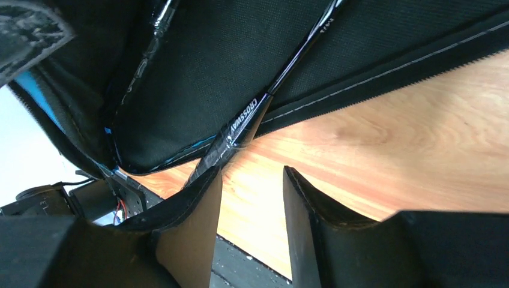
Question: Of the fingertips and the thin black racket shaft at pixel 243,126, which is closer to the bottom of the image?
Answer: the fingertips

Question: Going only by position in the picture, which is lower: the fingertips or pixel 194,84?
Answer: the fingertips

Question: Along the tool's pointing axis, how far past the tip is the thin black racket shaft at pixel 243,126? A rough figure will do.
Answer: 0.06 m

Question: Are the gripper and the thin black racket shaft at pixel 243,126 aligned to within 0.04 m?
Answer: yes

